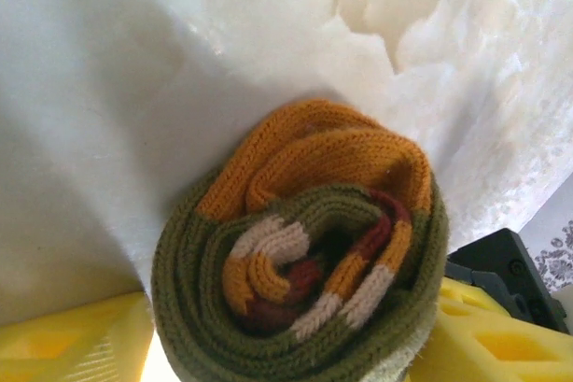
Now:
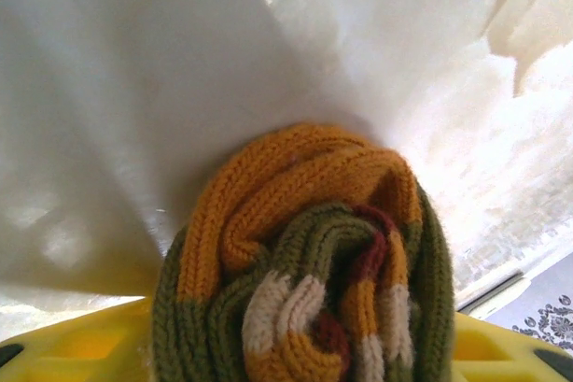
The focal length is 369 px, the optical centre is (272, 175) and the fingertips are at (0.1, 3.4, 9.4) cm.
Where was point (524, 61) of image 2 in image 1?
[389, 36]
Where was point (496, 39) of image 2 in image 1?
[353, 19]
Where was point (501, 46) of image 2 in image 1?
[360, 24]
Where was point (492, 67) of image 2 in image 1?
[358, 45]
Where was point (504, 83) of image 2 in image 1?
[379, 60]
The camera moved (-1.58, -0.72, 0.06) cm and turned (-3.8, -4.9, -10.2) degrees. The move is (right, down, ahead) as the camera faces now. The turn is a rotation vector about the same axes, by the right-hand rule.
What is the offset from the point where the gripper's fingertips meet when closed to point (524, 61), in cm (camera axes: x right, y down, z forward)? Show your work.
Match in image 1: (389, 36)
Lens distortion: small
Corrected for the turn = (389, 36) rotated by (3.8, 4.9, 10.2) degrees = (455, 29)
Disparity in x = 455 - 524 = -69 px
Pixels from centre = 455 - 272 = 183 px
Depth = (focal length * move right - pixels from centre * move ahead) / disparity = (369 * (-1.58) - 183 * 0.06) / (-69) = (-583.02 - 10.98) / (-69) = -594 / (-69) = 8.6 cm
Right of the camera = (x - centre x) * depth / focal length = (524 - 272) * 8.6 / 369 = 5.9 cm
Down from the camera = (y - centre y) * depth / focal length = (61 - 175) * 8.6 / 369 = -2.7 cm
Offset = (right, down, depth) - fingertips = (5.9, -2.7, 8.6) - (0.1, 3.4, 9.4) = (5.8, -6.1, -0.8) cm
Between the fingers? no
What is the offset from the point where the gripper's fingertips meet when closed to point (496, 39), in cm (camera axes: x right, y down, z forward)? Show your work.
Match in image 1: (353, 19)
Lens distortion: small
Corrected for the turn = (353, 19) rotated by (3.8, 4.9, 10.2) degrees = (420, 6)
Disparity in x = 420 - 496 = -76 px
Pixels from centre = 420 - 272 = 148 px
Depth = (focal length * move right - pixels from centre * move ahead) / disparity = (369 * (-1.58) - 148 * 0.06) / (-76) = (-583.02 - 8.88) / (-76) = -591.9 / (-76) = 7.8 cm
Right of the camera = (x - centre x) * depth / focal length = (496 - 272) * 7.8 / 369 = 4.7 cm
Down from the camera = (y - centre y) * depth / focal length = (39 - 175) * 7.8 / 369 = -2.9 cm
Offset = (right, down, depth) - fingertips = (4.7, -2.9, 7.8) - (0.1, 3.4, 9.4) = (4.6, -6.3, -1.6) cm
Between the fingers? no
